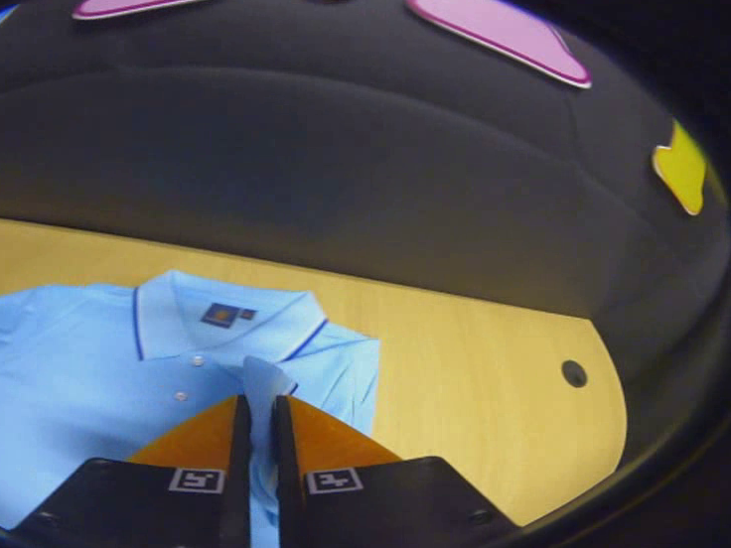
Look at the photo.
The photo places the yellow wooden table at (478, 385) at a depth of 293 millimetres.
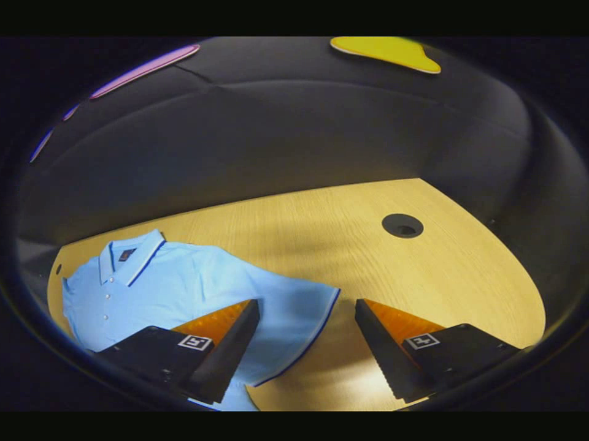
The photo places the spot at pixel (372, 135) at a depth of 238 millimetres.
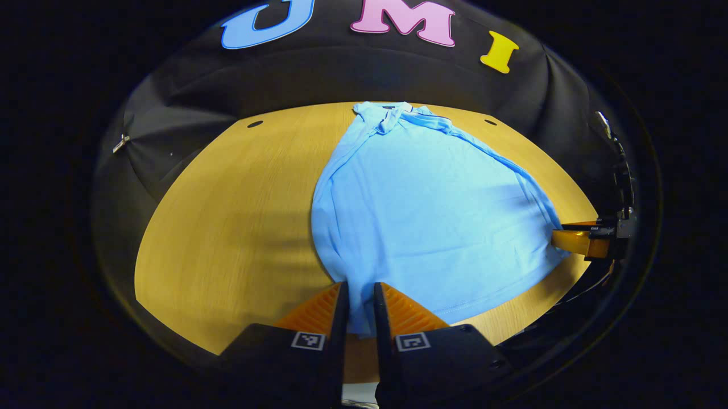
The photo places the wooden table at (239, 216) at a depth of 189 millimetres.
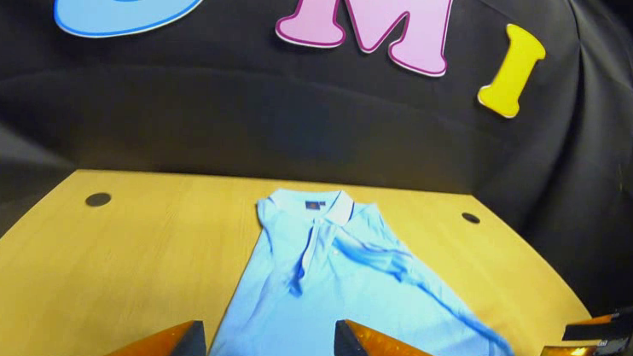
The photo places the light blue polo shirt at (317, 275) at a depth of 318 millimetres.
